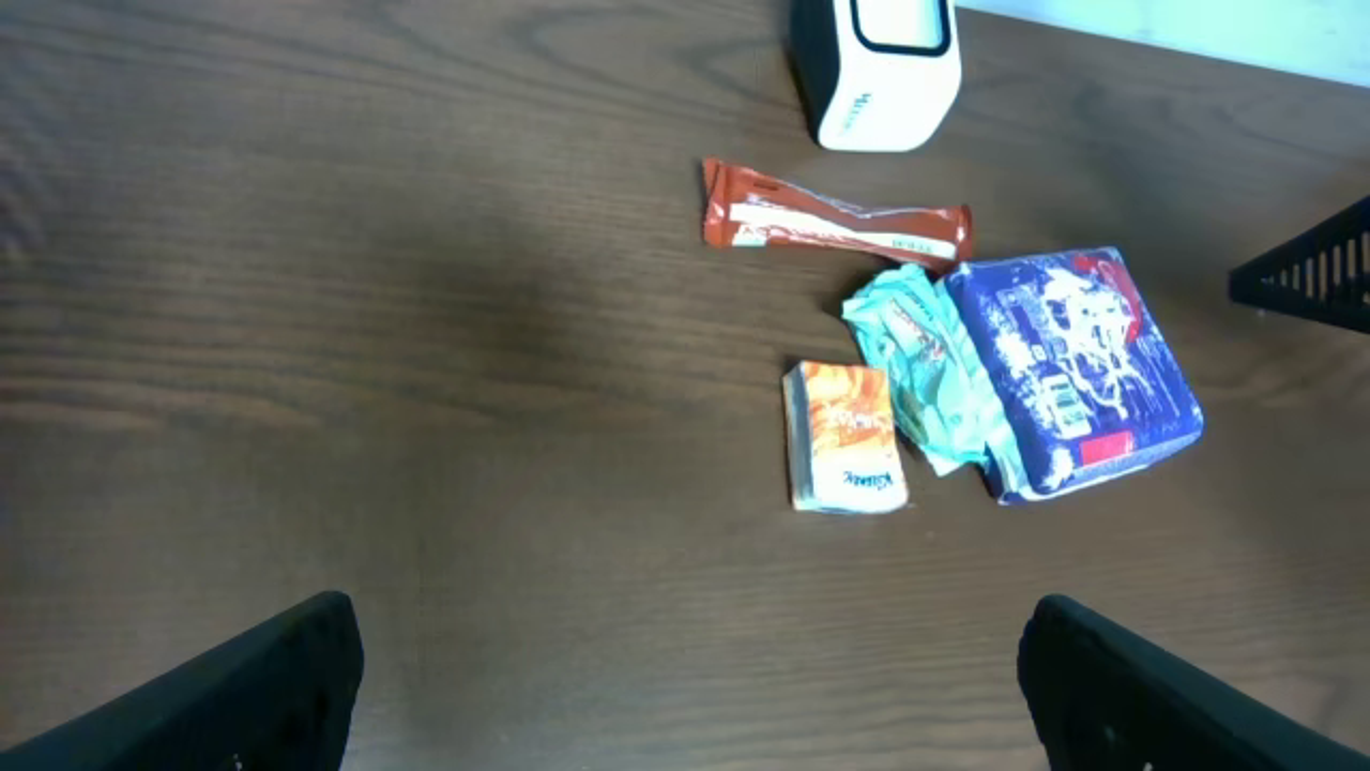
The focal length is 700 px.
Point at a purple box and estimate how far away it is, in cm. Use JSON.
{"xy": [1101, 407], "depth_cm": 35.8}
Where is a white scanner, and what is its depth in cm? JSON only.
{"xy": [872, 46], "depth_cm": 40.3}
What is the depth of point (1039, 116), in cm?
53.0
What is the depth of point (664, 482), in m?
0.339
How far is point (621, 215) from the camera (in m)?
0.389
